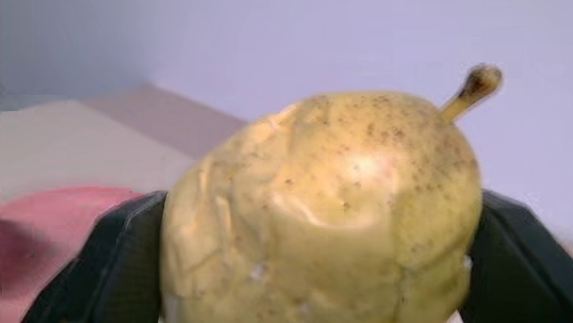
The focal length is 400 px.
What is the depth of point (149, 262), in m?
0.08
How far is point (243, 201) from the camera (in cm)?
6.9
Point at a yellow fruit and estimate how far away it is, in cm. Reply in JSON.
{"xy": [318, 236], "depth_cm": 6.2}
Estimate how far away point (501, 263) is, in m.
0.07
